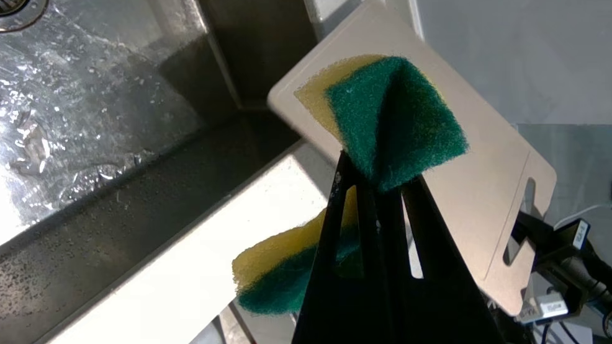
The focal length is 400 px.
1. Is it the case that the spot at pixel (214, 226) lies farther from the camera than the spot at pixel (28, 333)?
yes
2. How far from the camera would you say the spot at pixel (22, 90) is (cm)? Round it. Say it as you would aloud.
forty-nine centimetres
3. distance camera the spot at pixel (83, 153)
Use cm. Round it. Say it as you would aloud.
fifty-four centimetres
